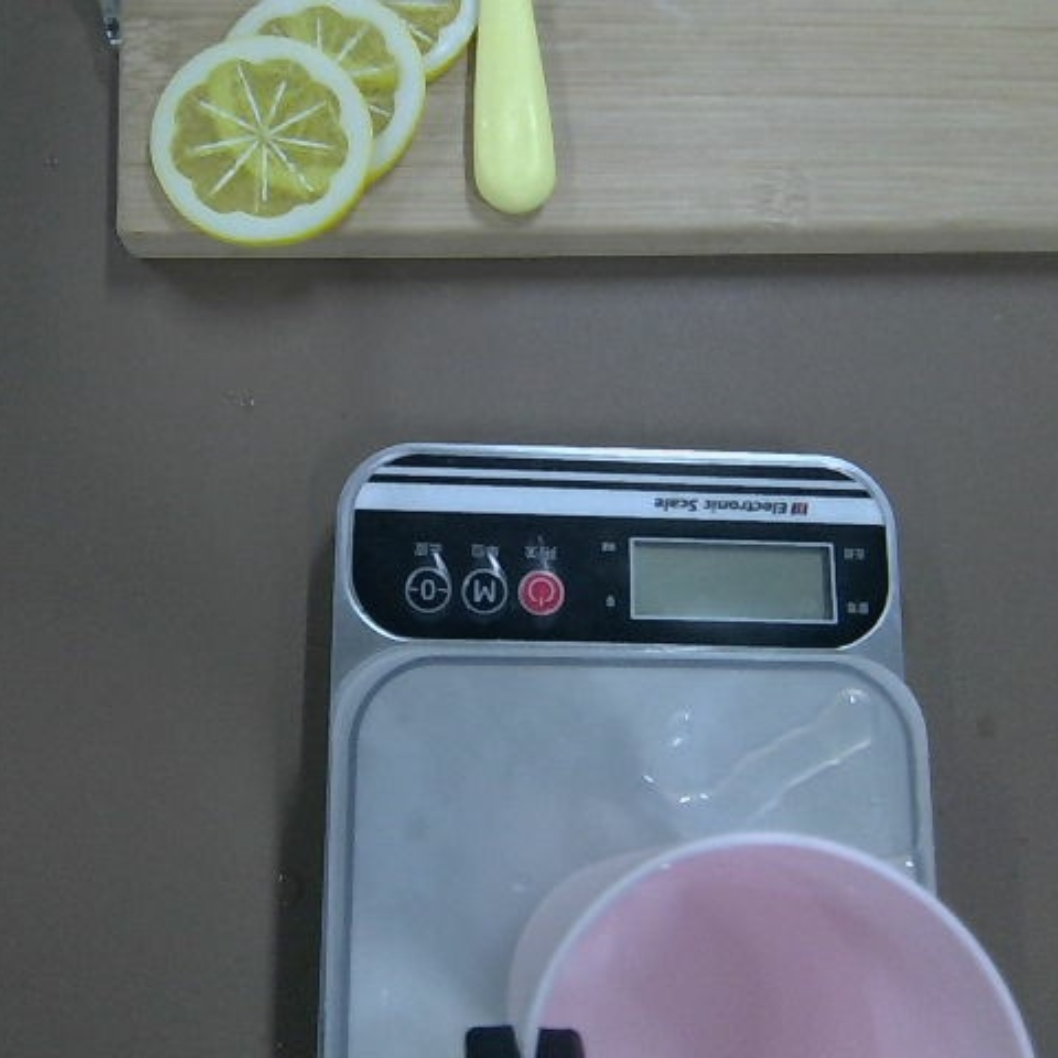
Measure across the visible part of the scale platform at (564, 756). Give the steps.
Real size ≈ 14.2 cm
Edge pixels: (330, 750), (925, 766)
Apparent size = sqrt((925 - 330)^2 + (766 - 750)^2) = 595 px
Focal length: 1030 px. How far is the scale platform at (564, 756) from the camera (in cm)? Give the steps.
Distance from the camera = focal length * real size / apparent size = 1030 * 14.2 / 595 = 24.6 cm
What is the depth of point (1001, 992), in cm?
17.5
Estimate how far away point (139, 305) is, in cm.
29.0
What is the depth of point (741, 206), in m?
0.289
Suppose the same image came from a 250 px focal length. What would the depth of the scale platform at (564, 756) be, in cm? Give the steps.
Distance from the camera = focal length * real size / apparent size = 250 * 14.2 / 595 = 6.0 cm
